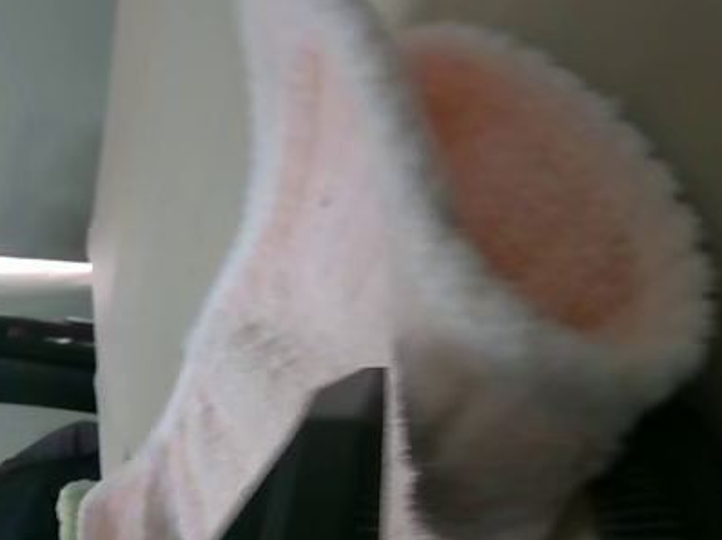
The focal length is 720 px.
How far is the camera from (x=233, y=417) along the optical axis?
0.18m

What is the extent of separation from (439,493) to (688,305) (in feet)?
0.12

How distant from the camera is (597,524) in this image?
0.07 m

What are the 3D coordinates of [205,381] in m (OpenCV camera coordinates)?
(-0.042, 0.031, 0.195)

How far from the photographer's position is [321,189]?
12.8 cm

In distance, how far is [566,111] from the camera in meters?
0.08

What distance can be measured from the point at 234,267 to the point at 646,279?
11.8cm

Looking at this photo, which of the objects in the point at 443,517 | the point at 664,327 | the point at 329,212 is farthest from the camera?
the point at 329,212

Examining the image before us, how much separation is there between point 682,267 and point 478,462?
0.097ft

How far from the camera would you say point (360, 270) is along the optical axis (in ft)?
0.40

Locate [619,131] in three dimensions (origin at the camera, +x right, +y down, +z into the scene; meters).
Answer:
(0.028, -0.015, 0.077)

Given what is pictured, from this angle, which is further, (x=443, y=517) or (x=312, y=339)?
(x=312, y=339)

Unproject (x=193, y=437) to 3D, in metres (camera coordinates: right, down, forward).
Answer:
(-0.050, 0.050, 0.213)

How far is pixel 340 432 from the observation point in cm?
7.2

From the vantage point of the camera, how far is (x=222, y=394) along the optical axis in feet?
0.61

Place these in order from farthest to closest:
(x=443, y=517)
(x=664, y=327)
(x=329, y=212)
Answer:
1. (x=329, y=212)
2. (x=443, y=517)
3. (x=664, y=327)

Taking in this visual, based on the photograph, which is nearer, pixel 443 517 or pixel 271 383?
pixel 443 517

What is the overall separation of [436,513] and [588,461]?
2.4 cm

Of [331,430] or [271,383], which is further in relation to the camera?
[271,383]

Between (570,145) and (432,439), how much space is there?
0.118ft

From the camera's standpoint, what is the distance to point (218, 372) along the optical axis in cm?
18.5

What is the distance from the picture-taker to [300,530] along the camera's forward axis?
0.214 feet
